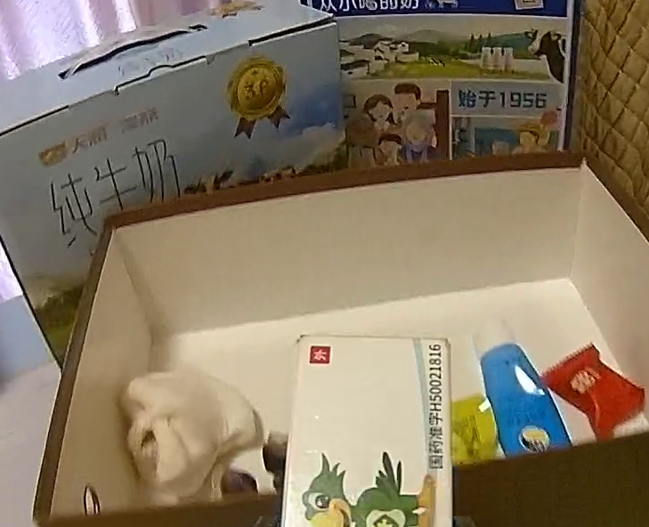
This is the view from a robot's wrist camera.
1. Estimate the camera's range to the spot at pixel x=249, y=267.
about 0.49 metres
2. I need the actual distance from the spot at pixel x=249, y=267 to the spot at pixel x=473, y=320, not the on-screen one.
about 0.17 metres
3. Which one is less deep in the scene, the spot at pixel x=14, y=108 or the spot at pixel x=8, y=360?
the spot at pixel x=14, y=108
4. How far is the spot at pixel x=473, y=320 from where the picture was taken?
about 0.49 metres
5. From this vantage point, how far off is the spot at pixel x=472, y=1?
about 0.51 metres
